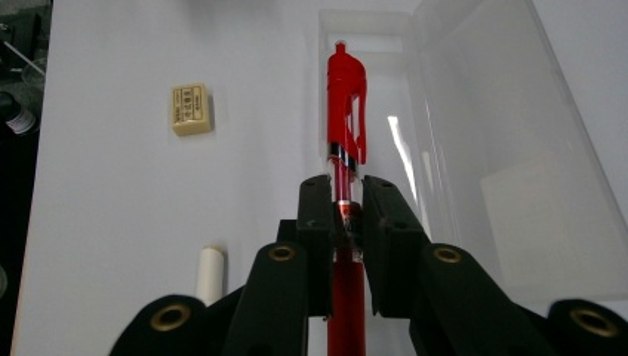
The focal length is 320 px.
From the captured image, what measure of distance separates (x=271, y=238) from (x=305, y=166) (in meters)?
0.05

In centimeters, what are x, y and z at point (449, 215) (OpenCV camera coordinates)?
(8.4, 2.4, 20.0)

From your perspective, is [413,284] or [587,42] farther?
[587,42]

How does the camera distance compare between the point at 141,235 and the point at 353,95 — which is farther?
the point at 141,235

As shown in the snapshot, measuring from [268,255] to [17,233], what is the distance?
0.34 meters

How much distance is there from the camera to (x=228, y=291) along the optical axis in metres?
0.18

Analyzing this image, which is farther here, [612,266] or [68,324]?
[68,324]

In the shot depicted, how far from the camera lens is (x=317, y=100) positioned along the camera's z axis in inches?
9.15

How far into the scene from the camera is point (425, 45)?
0.855ft

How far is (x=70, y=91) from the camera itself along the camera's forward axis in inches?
8.98

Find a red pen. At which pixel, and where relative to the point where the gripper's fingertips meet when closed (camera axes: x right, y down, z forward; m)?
[345,111], offset (0.002, -0.028, -0.008)

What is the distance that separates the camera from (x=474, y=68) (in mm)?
252

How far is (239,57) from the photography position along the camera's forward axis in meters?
0.25

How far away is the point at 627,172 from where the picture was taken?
0.22 meters

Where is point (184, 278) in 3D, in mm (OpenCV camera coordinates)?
(-72, 56, 179)

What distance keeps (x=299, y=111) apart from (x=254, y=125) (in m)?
0.03

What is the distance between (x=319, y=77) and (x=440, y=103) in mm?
91

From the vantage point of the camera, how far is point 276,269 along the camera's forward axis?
6.2 cm
